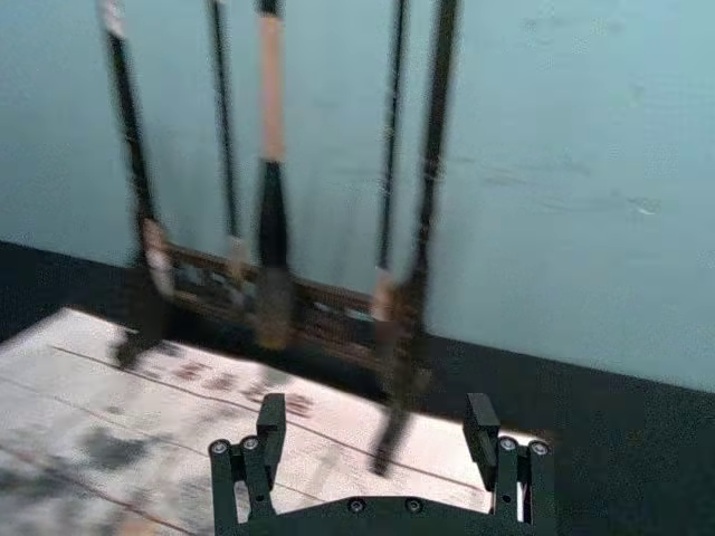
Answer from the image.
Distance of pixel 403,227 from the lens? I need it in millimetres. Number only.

418

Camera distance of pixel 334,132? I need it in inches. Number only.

16.0

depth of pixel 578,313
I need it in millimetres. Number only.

390

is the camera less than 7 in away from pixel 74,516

no

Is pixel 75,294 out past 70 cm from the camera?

no

